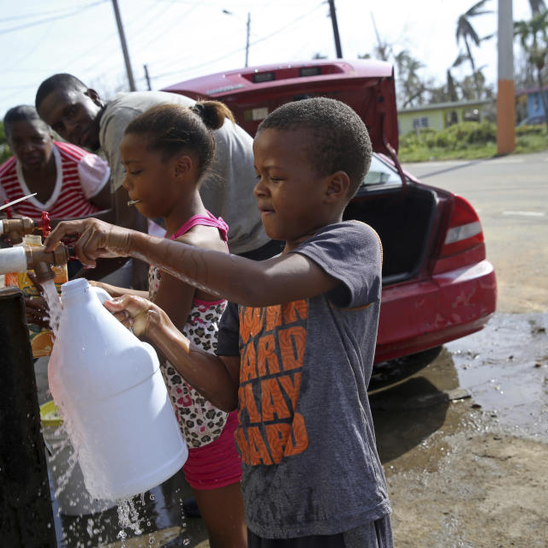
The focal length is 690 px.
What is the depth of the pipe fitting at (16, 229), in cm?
182.1
